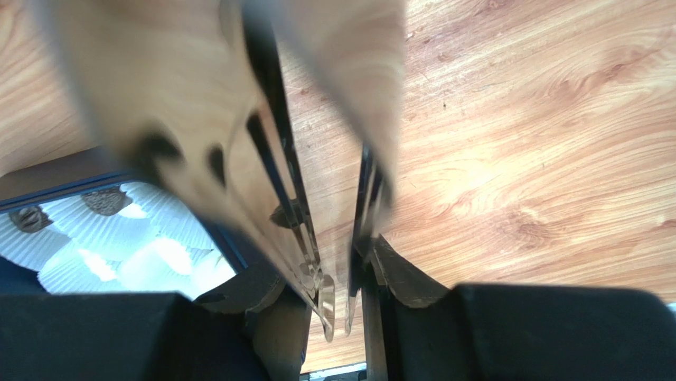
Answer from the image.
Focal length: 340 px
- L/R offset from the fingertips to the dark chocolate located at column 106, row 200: left: 5.7 inches
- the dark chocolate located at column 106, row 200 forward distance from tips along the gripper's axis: 2.0 inches
